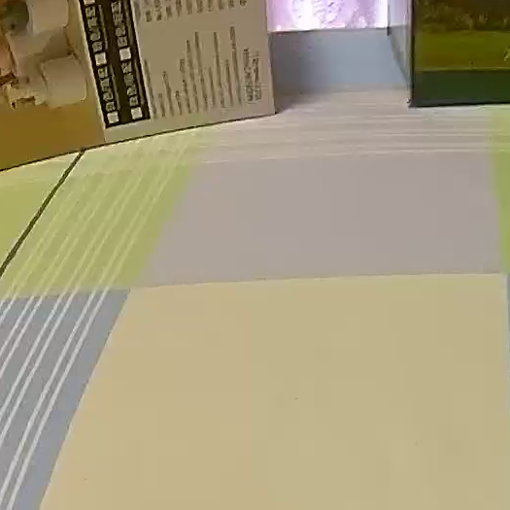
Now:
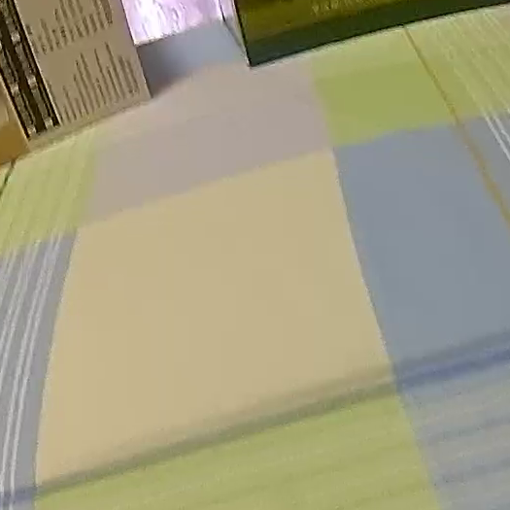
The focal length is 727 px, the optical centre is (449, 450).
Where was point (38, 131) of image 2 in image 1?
[121, 121]
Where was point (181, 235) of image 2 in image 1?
[265, 355]
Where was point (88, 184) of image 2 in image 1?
[163, 218]
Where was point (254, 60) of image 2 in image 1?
[417, 98]
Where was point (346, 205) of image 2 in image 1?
out of view
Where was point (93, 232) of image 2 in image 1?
[148, 302]
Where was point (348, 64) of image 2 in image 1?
out of view
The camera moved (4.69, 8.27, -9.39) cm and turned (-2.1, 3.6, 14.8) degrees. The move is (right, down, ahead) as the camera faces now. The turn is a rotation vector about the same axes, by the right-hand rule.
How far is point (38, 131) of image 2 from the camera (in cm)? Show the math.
In image 1: (121, 121)
Lens distortion: too large to triangulate
Depth ≈ 39.4 cm
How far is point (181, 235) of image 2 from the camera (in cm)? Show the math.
In image 1: (265, 355)
Lens distortion: too large to triangulate
Depth ≈ 32.5 cm
